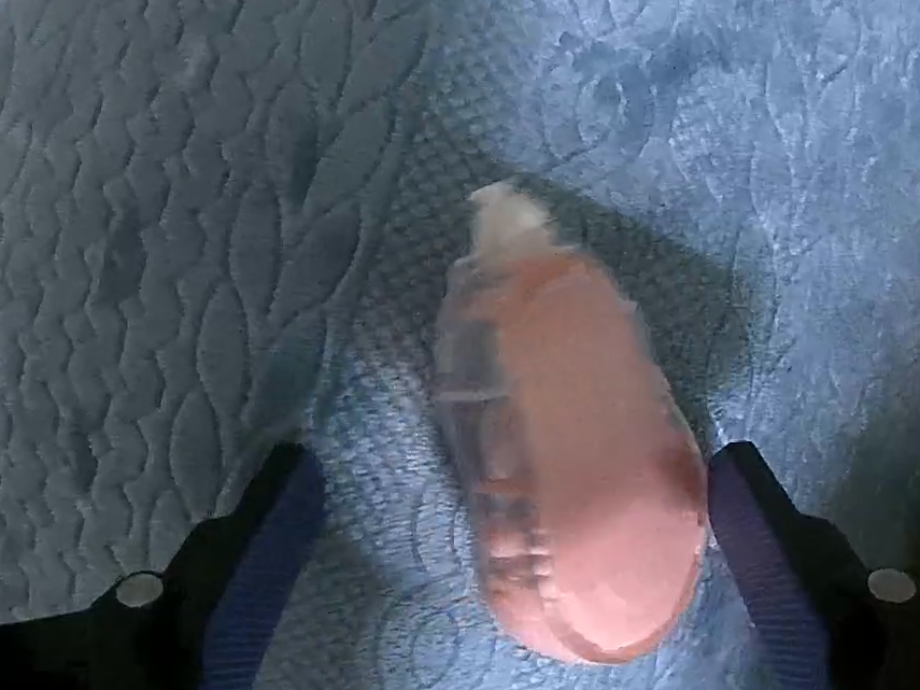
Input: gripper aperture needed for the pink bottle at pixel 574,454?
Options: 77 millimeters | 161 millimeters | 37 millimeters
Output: 37 millimeters
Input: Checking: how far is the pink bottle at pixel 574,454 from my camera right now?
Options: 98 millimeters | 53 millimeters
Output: 98 millimeters
